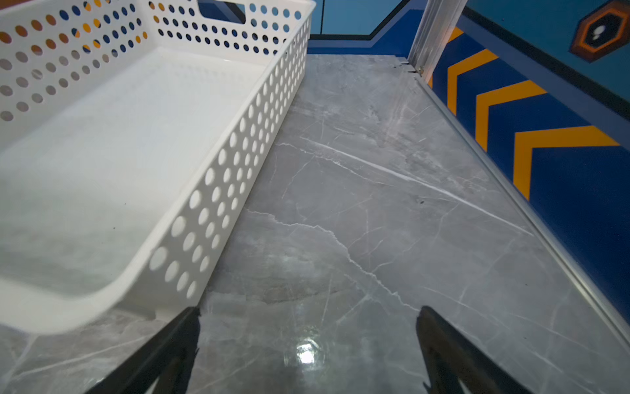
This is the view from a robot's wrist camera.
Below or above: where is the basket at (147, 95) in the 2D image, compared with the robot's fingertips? above
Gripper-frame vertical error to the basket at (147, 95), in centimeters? 6.8 cm up
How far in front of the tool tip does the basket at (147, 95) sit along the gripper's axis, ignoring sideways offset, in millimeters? 217 mm
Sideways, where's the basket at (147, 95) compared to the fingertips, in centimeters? 19.3 cm left
